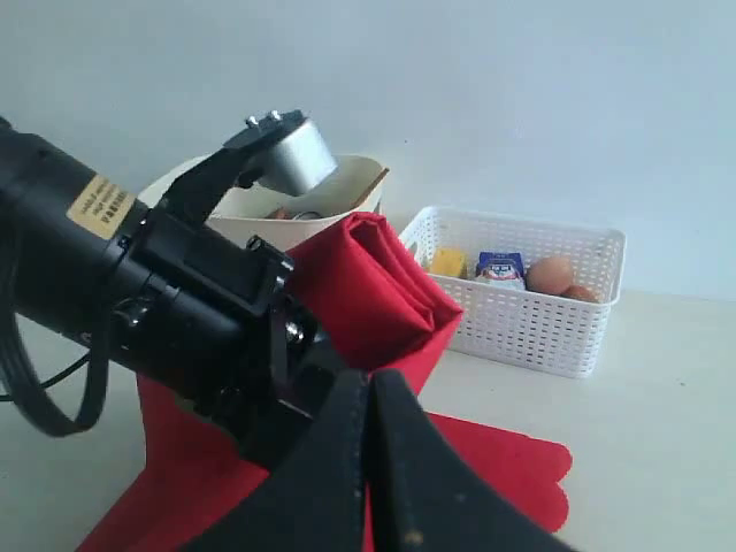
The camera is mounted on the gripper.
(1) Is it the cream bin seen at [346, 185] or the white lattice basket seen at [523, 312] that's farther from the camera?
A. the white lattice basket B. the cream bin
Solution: B. the cream bin
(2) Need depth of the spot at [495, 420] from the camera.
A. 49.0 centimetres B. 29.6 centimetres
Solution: A. 49.0 centimetres
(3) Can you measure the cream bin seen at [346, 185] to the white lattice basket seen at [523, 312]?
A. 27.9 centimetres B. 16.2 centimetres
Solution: A. 27.9 centimetres
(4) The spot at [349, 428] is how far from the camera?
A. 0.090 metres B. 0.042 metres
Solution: A. 0.090 metres
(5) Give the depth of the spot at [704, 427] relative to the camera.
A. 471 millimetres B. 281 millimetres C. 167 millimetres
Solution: A. 471 millimetres
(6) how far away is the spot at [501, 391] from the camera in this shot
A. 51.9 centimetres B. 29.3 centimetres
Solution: A. 51.9 centimetres
